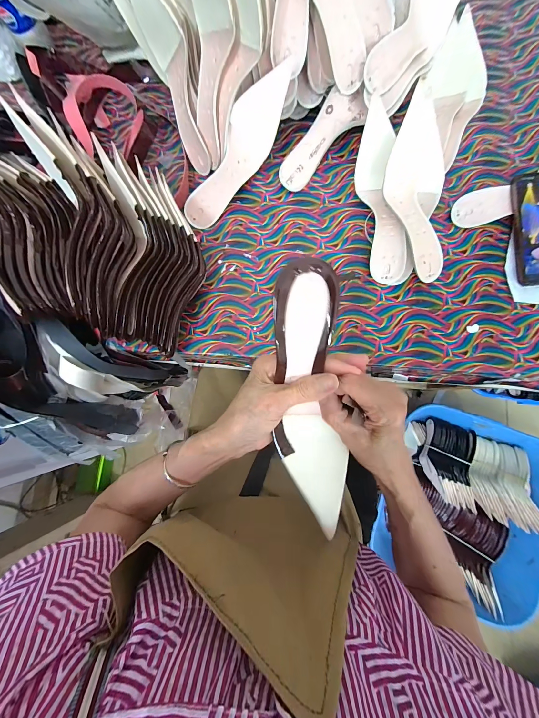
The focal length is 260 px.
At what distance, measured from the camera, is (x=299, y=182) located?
0.44 m

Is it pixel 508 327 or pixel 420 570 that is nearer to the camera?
pixel 420 570

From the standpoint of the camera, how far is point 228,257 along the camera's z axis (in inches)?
17.21

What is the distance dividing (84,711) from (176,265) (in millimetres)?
409

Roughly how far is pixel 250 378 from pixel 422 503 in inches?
9.06

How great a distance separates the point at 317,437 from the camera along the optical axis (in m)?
0.26

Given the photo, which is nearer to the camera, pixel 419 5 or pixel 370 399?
pixel 370 399

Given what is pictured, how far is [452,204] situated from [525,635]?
1.53 meters

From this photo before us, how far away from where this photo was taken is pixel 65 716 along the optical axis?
0.14 metres

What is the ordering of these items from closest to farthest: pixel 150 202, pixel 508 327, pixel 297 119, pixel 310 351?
pixel 310 351 < pixel 150 202 < pixel 508 327 < pixel 297 119

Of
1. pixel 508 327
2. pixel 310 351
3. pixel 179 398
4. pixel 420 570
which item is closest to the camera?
pixel 310 351

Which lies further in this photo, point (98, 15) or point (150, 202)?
point (98, 15)

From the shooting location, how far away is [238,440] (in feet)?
0.76

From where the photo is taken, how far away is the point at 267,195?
1.463 feet

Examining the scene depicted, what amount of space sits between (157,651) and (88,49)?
3.087 ft

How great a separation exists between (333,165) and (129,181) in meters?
0.33

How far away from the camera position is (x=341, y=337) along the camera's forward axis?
15.95 inches

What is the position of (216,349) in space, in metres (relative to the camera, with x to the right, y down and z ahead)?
(-0.086, -0.015, 0.420)

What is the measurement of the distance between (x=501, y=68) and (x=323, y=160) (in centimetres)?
34.2

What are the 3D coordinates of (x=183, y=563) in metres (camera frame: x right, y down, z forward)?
(-0.064, 0.152, 0.193)

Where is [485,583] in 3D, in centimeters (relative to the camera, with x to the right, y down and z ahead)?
(71.0, 73.7, 85.1)

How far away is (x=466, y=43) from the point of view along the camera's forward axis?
0.40m

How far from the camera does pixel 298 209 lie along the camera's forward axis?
439 mm
